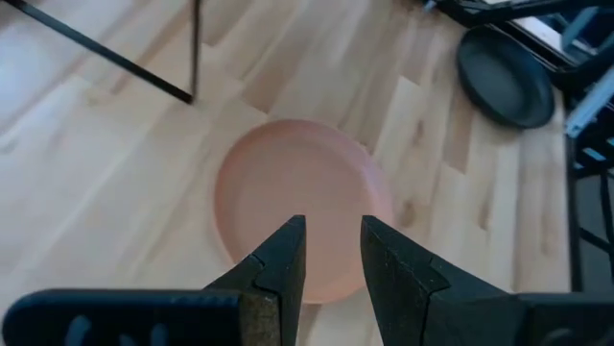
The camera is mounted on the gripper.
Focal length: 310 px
Relative to the camera, the terracotta plate @ (302, 208) sits at a depth of 0.324 m.
The range from the camera to the spot at pixel (171, 284) is 0.259 m.
Seen from the camera, the spot at pixel (379, 81) lies at a depth of 0.434 m.
The distance between the lens and the spot at pixel (392, 241) is 0.084 m.
The vector from the spot at pixel (379, 81) to the terracotta plate @ (302, 208) has a length of 0.225 m.
